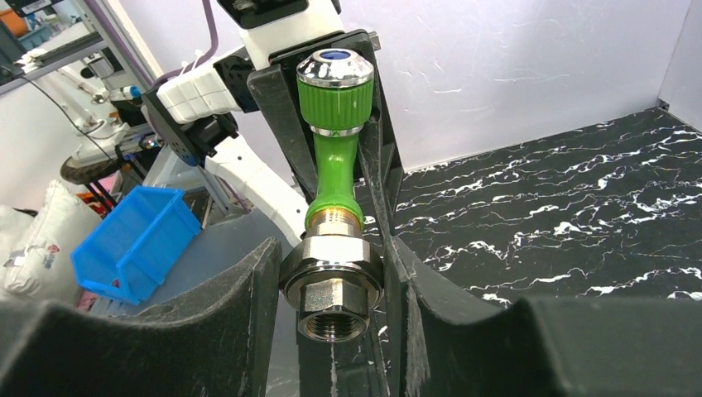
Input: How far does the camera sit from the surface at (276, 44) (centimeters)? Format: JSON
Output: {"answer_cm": 21}
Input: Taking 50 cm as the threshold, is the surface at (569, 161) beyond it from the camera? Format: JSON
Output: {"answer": true}
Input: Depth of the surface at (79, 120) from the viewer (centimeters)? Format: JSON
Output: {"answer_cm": 115}
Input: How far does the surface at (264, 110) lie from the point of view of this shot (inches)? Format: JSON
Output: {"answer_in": 8}
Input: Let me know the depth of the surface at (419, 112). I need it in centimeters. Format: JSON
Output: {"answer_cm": 79}
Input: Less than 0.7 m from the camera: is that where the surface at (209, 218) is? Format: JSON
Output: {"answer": false}
